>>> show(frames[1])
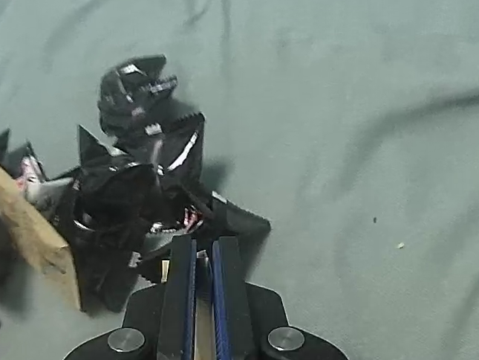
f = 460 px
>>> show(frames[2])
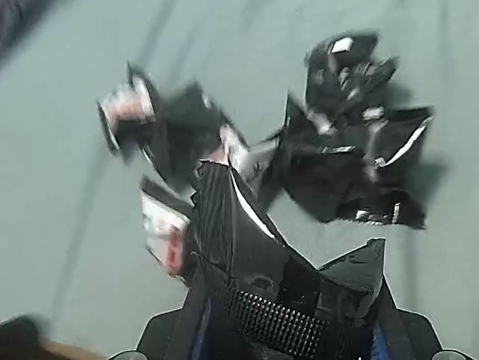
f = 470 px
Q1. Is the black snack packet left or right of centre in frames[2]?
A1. right

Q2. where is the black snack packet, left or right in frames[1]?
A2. left

